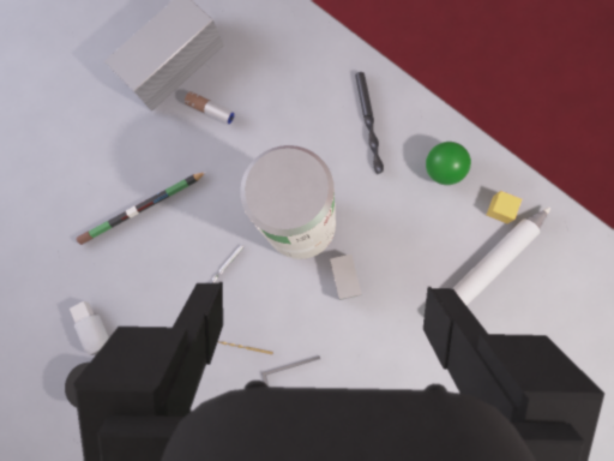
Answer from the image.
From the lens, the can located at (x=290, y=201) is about 12.4 inches away.
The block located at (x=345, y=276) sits 16.0 inches from the camera.
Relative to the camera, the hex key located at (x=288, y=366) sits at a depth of 16.1 inches.
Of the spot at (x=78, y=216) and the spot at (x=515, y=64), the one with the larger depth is the spot at (x=515, y=64).
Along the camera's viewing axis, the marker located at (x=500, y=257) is 15.7 inches out.
